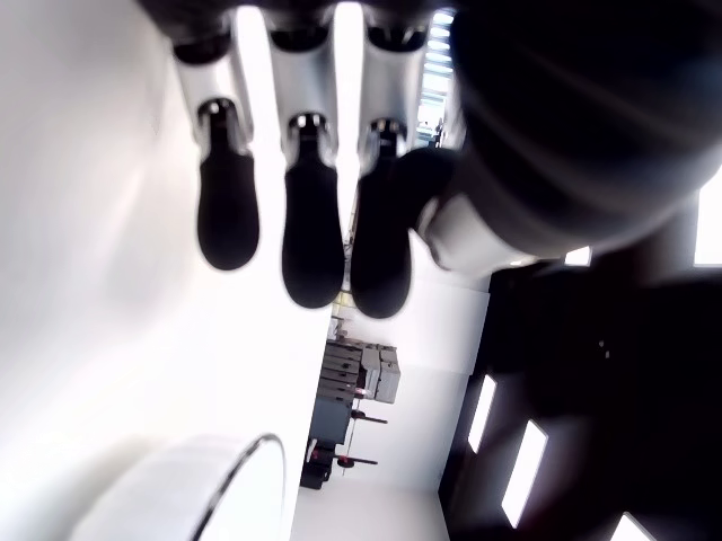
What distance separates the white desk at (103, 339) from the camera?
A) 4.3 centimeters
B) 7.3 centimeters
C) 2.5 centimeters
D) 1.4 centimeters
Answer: B)
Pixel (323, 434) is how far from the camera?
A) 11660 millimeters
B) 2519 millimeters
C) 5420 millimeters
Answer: B)
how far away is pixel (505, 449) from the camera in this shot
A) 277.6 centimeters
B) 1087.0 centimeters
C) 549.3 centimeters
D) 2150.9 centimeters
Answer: A)
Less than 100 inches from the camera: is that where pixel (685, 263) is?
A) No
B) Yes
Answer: B)
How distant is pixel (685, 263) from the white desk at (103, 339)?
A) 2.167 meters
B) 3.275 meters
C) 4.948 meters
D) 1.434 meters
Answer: A)
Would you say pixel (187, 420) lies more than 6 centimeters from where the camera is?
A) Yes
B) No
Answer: A)
